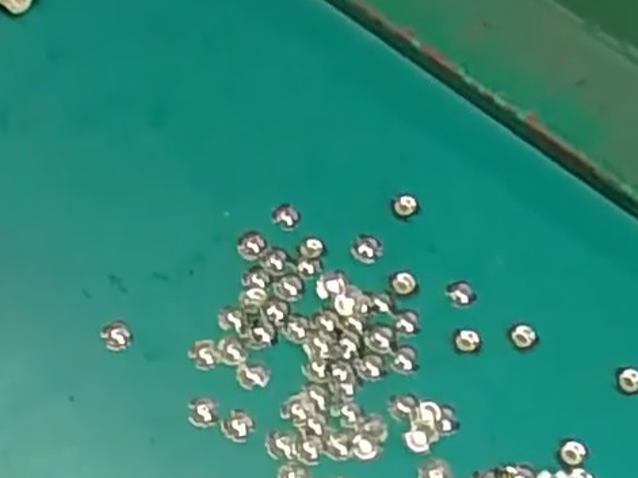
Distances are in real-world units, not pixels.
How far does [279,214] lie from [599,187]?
0.115 metres

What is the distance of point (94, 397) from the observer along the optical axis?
287 mm

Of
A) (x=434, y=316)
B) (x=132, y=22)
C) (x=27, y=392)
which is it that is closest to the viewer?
(x=27, y=392)

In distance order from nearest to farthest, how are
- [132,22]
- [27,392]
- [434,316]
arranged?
[27,392] → [434,316] → [132,22]

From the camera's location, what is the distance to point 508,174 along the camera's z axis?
348 millimetres

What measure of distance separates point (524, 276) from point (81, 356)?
0.154m

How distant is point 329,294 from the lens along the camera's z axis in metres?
0.317

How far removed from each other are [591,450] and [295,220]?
125 millimetres

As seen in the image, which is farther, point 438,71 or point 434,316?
point 438,71

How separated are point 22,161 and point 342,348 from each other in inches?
5.30

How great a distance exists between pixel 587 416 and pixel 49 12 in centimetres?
25.0

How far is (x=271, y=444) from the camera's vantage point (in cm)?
28.7

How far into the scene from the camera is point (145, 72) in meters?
0.347

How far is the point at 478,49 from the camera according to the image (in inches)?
14.71

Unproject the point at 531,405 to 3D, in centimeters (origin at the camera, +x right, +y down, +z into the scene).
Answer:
(6.8, 5.5, 30.4)

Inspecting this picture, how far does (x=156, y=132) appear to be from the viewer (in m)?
0.337

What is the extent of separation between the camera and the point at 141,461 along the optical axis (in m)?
0.279

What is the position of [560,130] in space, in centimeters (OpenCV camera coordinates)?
(8.8, -3.8, 36.7)

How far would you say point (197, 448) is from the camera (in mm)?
283

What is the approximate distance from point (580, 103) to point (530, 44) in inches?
1.16

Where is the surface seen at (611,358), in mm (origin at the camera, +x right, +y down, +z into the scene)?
(96, 41, 318)

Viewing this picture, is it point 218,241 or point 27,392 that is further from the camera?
point 218,241
